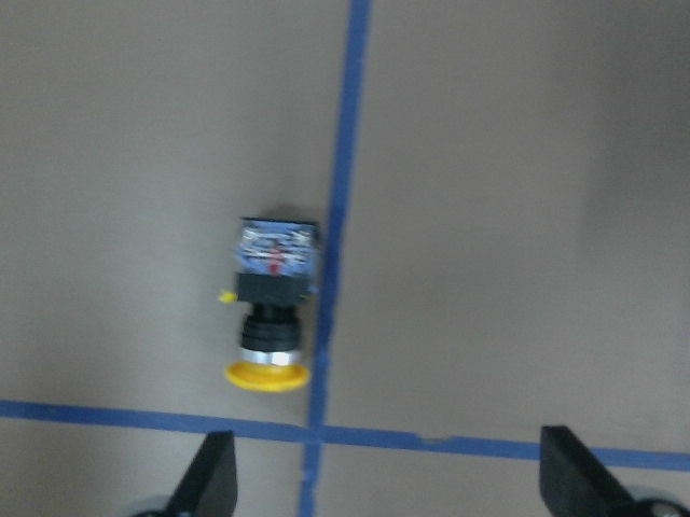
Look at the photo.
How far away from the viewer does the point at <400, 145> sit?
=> Approx. 0.234 m
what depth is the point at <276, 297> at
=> Approx. 0.215 m
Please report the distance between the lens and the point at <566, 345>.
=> Approx. 0.247 m
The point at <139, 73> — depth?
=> Approx. 0.232 m
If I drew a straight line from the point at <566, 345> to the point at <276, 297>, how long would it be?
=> Approx. 0.144 m
